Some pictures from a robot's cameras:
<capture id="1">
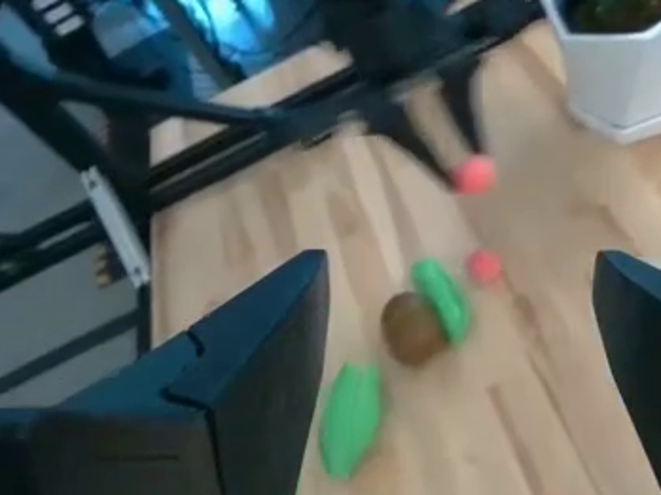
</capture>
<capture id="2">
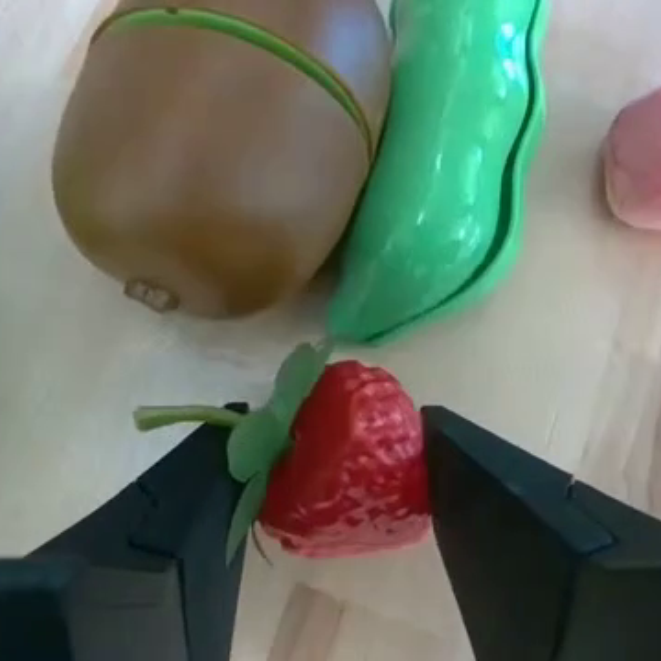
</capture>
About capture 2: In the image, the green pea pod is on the right.
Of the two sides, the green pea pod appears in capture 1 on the right.
